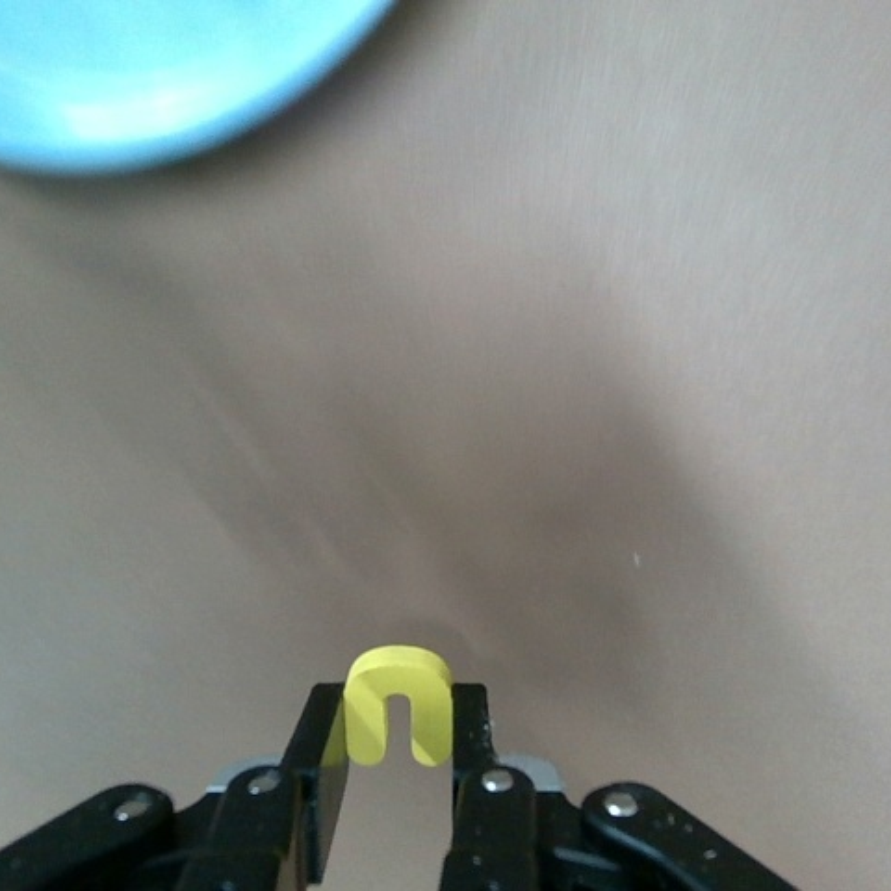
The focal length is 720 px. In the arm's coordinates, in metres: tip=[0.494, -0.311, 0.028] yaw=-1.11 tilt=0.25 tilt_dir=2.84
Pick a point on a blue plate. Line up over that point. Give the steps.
Blue plate: at (34, 84)
Spot straight below the gripper: (396, 725)
Error right in the picture ≈ -0.087 m
Error up in the picture ≈ 0.144 m
Picture right, in the arm's axes = (cos(yaw), sin(yaw)) = (cos(-1.11), sin(-1.11)) = (0.445, -0.896)
Picture up, in the arm's axes = (-sin(yaw), cos(yaw)) = (0.896, 0.445)
Move = error right × picture right + error up × picture up = -0.087 × (0.445, -0.896) + 0.144 × (0.896, 0.445) = (0.090, 0.142) m
Goal = tip + move = (0.494, -0.311) + (0.090, 0.142) = (0.584, -0.169) m
Distance to move = √(0.090² + 0.142²) = 0.168 m
Lined up before moving (within 0.02 m)? 0.168 ≥ 0.02, so no
